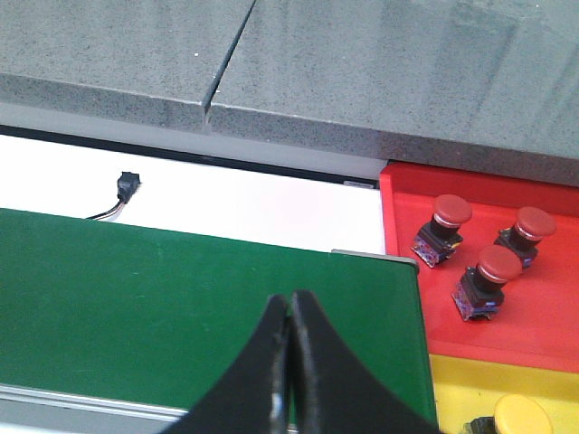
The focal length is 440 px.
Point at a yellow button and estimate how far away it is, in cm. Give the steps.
Location: (519, 415)
Opposite edges: (494, 414), (546, 414)
Span in pixels = 546 - 494 = 52 px
True span ≈ 3.6 cm
Distance = focal length × true span / span in pixels = 440 × 3.6 / 52 = 30.5 cm
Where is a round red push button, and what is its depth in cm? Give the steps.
Location: (537, 225)
Opposite edges: (517, 222), (555, 222)
Span in pixels = 555 - 517 = 38 px
True span ≈ 3.5 cm
Distance = focal length × true span / span in pixels = 440 × 3.5 / 38 = 40.5 cm
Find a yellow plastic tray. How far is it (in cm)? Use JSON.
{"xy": [469, 386], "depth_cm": 38.8}
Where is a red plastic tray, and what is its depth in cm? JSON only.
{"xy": [534, 332], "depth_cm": 43.4}
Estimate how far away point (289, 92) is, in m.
0.533
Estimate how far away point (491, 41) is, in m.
0.707
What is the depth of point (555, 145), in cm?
50.9
